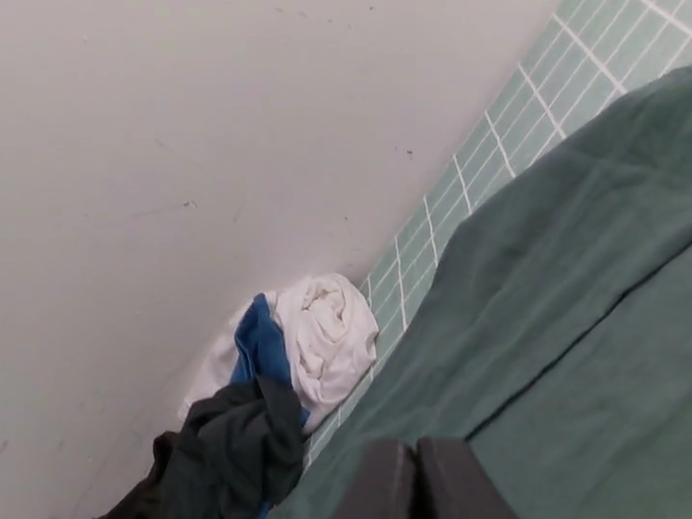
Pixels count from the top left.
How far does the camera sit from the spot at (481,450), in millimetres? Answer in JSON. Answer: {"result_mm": 467}
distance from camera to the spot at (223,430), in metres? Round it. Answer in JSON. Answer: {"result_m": 0.74}
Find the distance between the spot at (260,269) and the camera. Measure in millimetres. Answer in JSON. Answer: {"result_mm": 856}
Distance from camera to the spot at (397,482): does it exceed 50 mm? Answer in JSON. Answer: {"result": true}
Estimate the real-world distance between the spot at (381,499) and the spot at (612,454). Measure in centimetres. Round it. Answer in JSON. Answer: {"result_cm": 30}
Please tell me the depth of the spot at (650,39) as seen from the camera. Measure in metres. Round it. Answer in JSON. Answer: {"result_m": 0.53}
